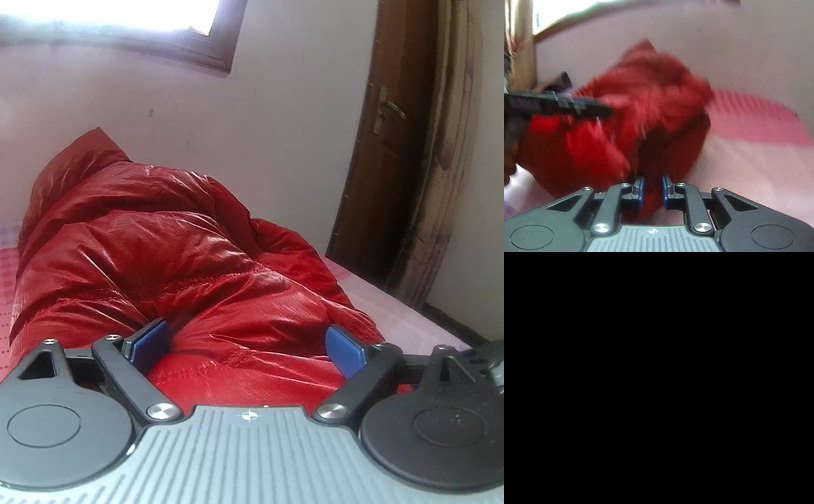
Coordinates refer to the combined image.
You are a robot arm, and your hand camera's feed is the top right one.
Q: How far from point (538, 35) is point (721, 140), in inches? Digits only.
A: 44.7
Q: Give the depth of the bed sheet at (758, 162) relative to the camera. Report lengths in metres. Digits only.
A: 0.314
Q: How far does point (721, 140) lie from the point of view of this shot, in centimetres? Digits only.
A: 38.9
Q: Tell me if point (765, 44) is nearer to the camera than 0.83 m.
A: yes
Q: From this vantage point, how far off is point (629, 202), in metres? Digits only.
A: 0.087
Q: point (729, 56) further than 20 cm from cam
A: yes
